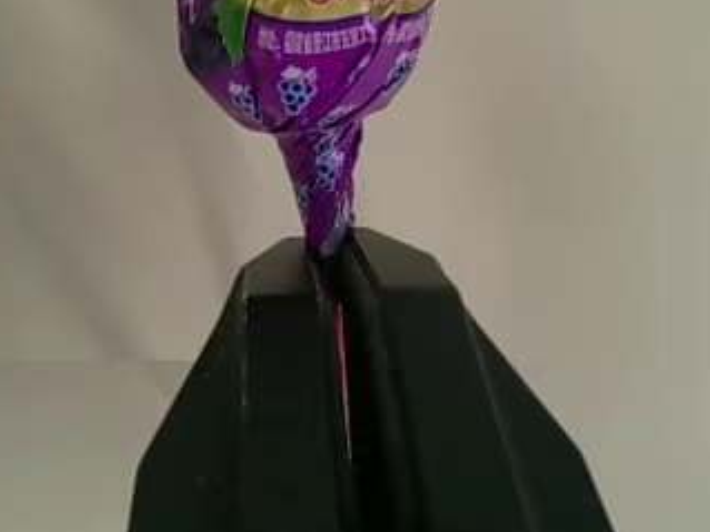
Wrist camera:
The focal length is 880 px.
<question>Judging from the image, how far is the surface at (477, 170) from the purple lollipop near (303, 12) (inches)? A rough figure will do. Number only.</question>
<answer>2</answer>
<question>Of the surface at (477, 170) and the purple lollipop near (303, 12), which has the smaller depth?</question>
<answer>purple lollipop near (303, 12)</answer>
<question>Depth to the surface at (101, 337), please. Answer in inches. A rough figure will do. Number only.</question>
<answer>5</answer>
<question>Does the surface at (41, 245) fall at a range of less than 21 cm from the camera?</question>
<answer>Yes</answer>
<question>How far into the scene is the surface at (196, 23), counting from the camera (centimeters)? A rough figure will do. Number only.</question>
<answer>8</answer>
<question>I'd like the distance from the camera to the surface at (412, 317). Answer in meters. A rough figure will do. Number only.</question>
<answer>0.08</answer>
